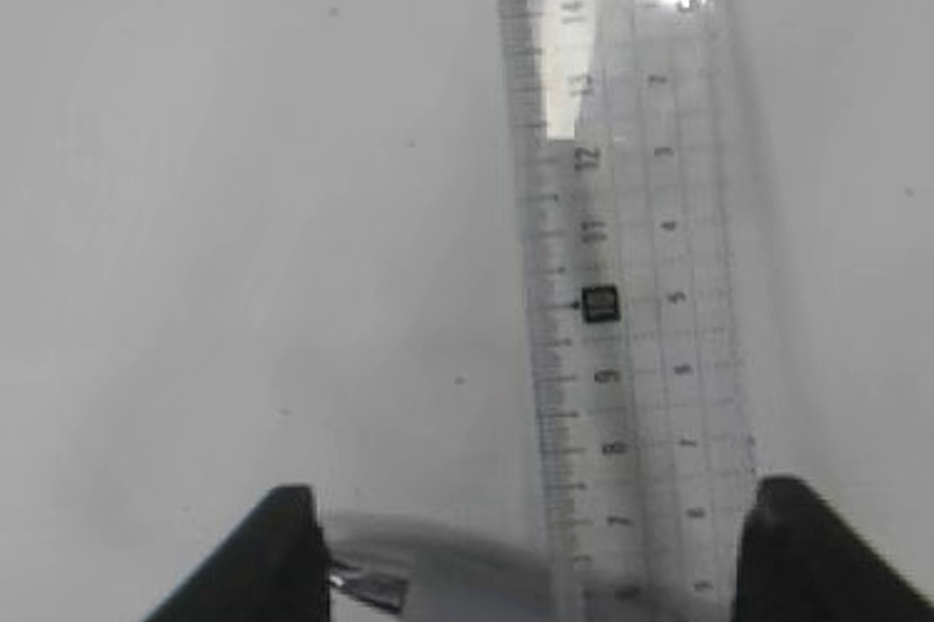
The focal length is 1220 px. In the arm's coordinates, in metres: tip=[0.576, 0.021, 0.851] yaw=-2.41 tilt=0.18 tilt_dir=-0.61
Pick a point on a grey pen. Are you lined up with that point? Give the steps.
Grey pen: pixel (473, 593)
Where the gripper would land: (535, 334)
Offset right in the image ≈ -0.009 m
Offset up in the image ≈ -0.035 m
Image right, in the arm's axes = (cos(yaw), sin(yaw)) = (cos(-2.41), sin(-2.41)) = (-0.744, -0.668)
Image up, in the arm's axes = (-sin(yaw), cos(yaw)) = (0.668, -0.744)
Move = offset right · image right + offset up · image up = -0.009 · (-0.744, -0.668) + (-0.035) · (0.668, -0.744) = (-0.017, 0.032) m
Target = tip + move = (0.576, 0.021) + (-0.017, 0.032) = (0.559, 0.053) m
Length of the move = √((-0.017)² + 0.032²) = 0.036 m
Lined up (within 0.02 m)? 0.036 ≥ 0.02, so no
